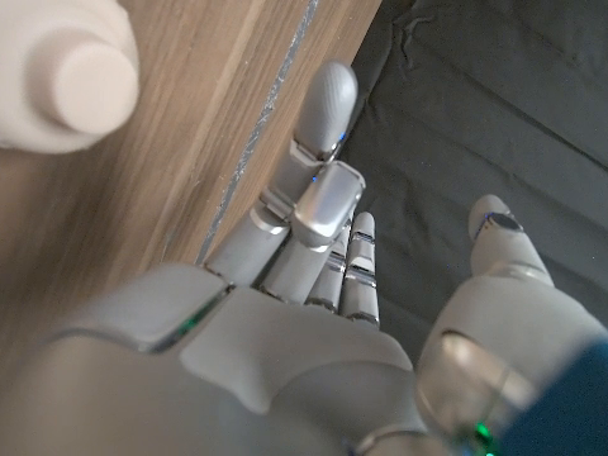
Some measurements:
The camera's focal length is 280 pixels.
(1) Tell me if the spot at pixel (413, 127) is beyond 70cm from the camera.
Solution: No
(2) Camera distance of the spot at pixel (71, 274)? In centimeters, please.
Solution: 15.3cm
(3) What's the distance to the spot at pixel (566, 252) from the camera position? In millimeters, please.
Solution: 445mm
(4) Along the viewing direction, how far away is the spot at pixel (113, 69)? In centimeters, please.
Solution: 9.2cm
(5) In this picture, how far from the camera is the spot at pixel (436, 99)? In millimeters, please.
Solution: 468mm
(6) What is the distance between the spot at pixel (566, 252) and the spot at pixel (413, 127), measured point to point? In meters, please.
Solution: 0.348m
